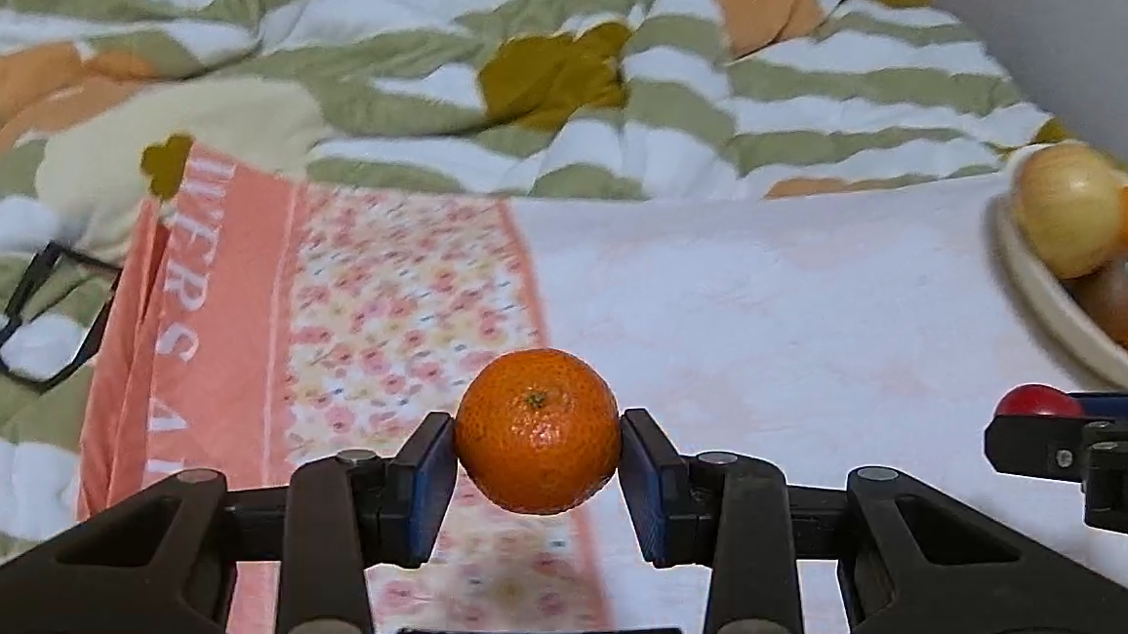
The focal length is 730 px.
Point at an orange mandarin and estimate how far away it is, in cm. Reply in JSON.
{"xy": [537, 429], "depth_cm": 13.6}
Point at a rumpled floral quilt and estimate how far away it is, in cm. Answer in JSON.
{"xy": [363, 15], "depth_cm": 76.7}
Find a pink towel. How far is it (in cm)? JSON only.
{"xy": [784, 307], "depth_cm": 32.7}
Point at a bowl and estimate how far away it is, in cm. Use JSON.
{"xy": [1067, 327], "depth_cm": 30.2}
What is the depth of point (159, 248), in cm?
29.9
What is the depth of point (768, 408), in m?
0.290
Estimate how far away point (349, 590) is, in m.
0.071
